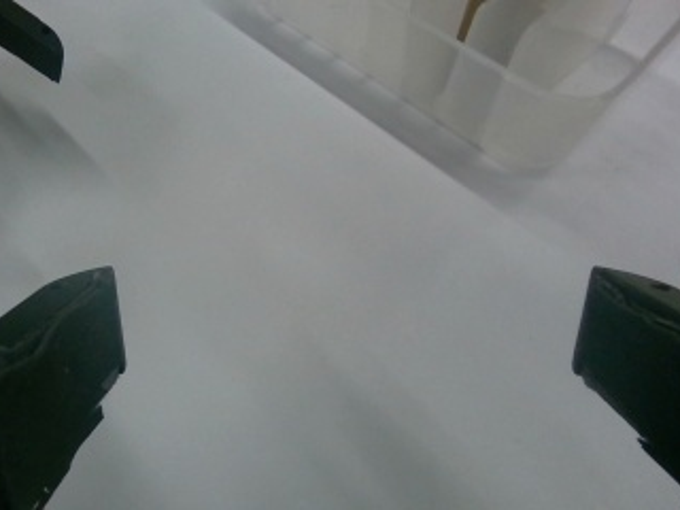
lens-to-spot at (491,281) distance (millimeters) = 197
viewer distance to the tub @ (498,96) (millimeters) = 196
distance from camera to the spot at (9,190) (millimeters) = 209
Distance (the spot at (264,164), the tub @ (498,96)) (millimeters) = 108
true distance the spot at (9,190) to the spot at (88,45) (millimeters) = 108
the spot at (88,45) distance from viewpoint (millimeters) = 263
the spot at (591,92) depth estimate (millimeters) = 261
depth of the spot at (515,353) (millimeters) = 181
